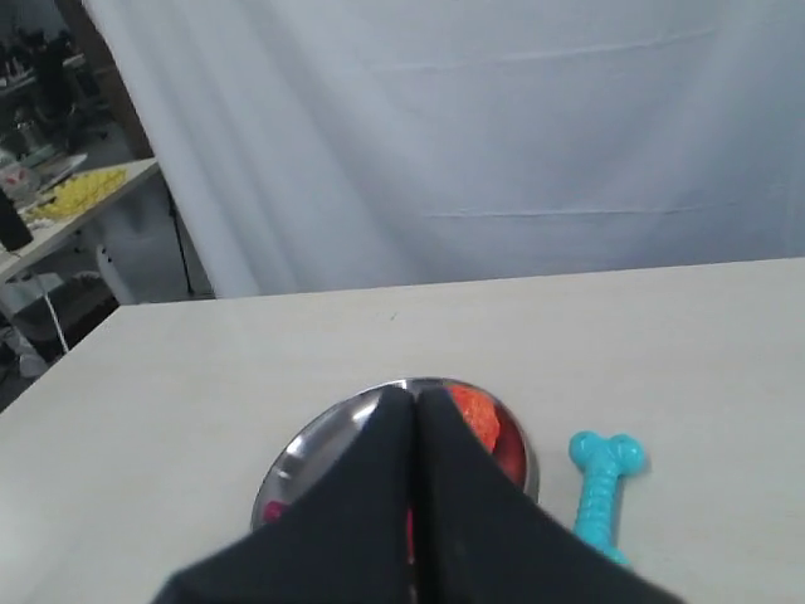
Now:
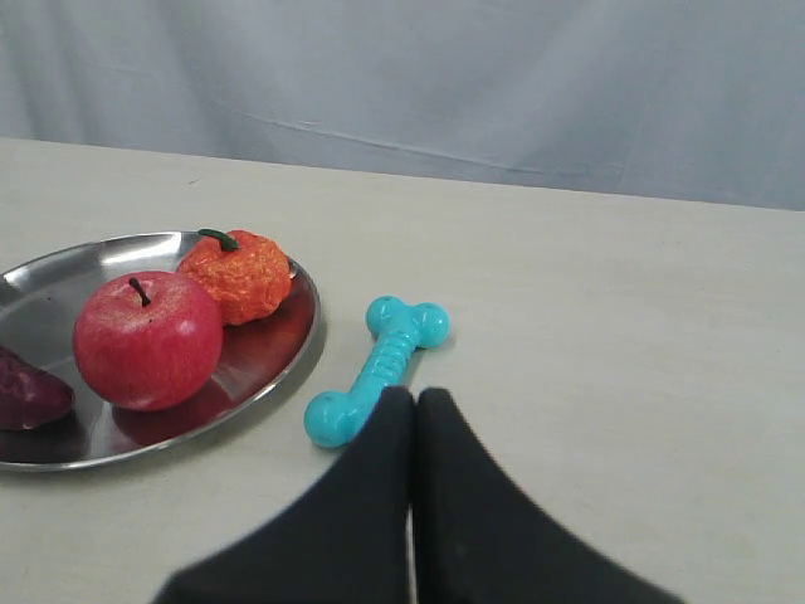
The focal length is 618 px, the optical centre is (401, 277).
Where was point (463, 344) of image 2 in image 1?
[659, 466]
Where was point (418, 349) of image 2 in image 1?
[619, 478]
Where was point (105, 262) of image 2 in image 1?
[355, 417]
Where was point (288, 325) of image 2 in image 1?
[506, 464]
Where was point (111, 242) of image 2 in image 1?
[353, 401]
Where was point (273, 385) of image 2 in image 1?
hidden
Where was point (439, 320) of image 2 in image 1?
[633, 450]
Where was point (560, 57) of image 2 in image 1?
[698, 103]
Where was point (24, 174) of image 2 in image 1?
[268, 333]
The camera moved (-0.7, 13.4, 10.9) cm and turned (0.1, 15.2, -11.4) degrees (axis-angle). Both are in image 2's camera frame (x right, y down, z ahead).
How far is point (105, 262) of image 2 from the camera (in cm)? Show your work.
Same point in image 1: (355, 417)
Lens distortion: small
Corrected for the turn = (355, 417) rotated by (-0.1, -15.2, 11.4) degrees = (154, 397)
Parallax in y = 397 - 262 = 135 px
Pixels from centre = 397 - 277 = 120 px
Depth = (focal length * move down - pixels from centre * move ahead) / parallax = (618 * 13.4 - 120 * 10.9) / 135 = (8281.2 - 1308) / 135 = 6973.2 / 135 = 51.7 cm
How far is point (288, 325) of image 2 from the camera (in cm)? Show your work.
Same point in image 1: (506, 464)
Lens distortion: small
Corrected for the turn = (506, 464) rotated by (-0.1, -15.2, 11.4) degrees = (303, 466)
Parallax in y = 466 - 325 = 141 px
Pixels from centre = 466 - 277 = 189 px
Depth = (focal length * move down - pixels from centre * move ahead) / parallax = (618 * 13.4 - 189 * 10.9) / 141 = (8281.2 - 2060.1) / 141 = 6221.1 / 141 = 44.1 cm
